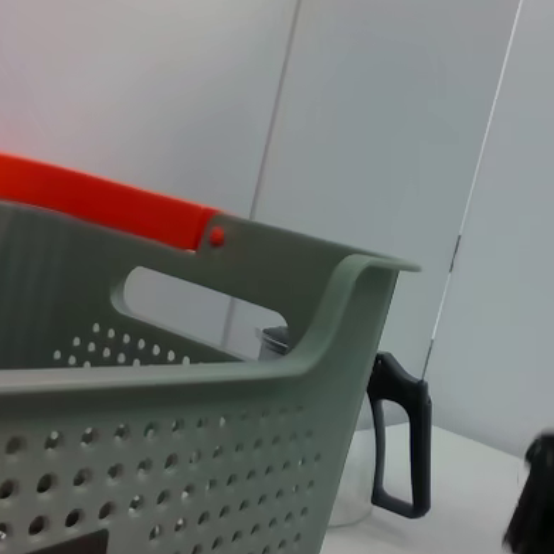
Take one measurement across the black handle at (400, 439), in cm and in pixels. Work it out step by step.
Actual size: about 10.3 cm
Edges: (398, 364), (404, 517)
Size in pixels = sqrt((404 - 398)^2 + (517 - 364)^2) = 153 px
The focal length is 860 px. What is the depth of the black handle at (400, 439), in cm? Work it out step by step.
Depth = focal length * actual size / size in pixels = 860 * 10.3 / 153 = 57.9 cm
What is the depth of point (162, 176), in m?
0.548
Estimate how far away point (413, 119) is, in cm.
78.8
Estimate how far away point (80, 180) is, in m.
0.453
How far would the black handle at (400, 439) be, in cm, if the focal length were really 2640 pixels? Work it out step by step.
Depth = focal length * actual size / size in pixels = 2640 * 10.3 / 153 = 177.7 cm
